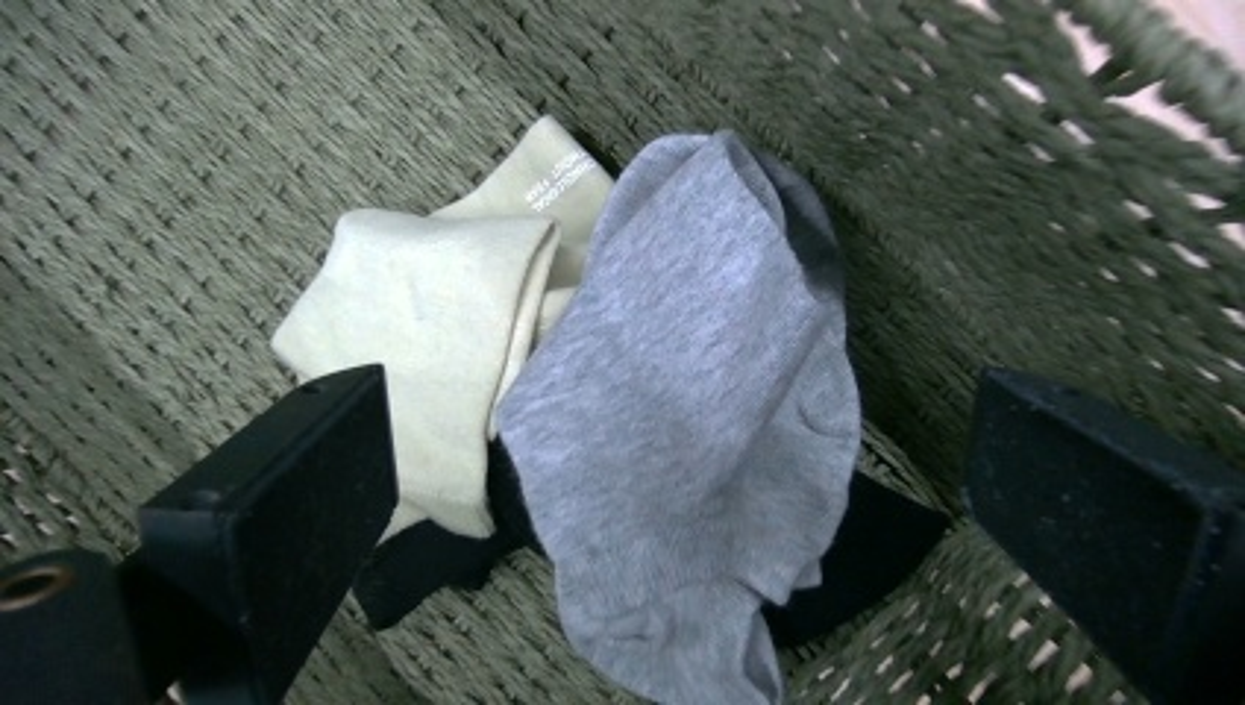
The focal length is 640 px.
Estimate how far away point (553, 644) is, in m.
0.207
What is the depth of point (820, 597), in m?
0.170
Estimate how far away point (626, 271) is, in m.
0.141
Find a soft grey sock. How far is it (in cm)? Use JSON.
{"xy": [647, 398], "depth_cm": 13.5}
